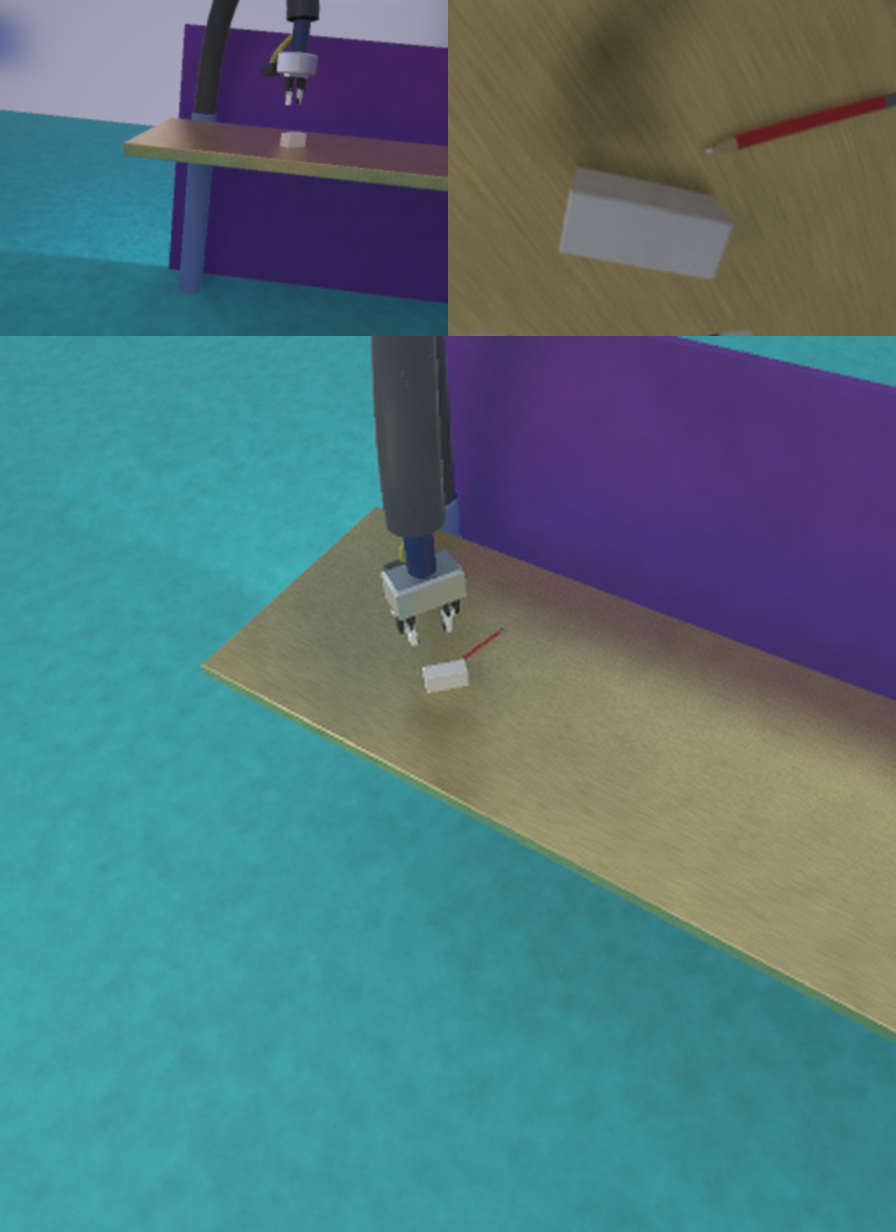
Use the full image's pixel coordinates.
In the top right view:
Going straight from the block at (x=644, y=224) to the pencil at (x=807, y=122) covers 9.3 cm.
The z-distance from the camera to point (x=816, y=231) is 20.7 cm.
Looking through the camera, the pencil at (x=807, y=122) is about 18.1 cm away.
The depth of point (x=701, y=50) is 17.0 cm.
Of the block at (x=644, y=224) and point (x=866, y=25), nearest the camera position is the block at (x=644, y=224).
Given point (x=892, y=96) and point (x=875, y=231), the farther one from the lens is point (x=875, y=231).
Seen from the camera, point (x=791, y=113) lies at a depth of 18.5 cm.
The picture puts point (x=448, y=316) at a depth of 18.6 cm.
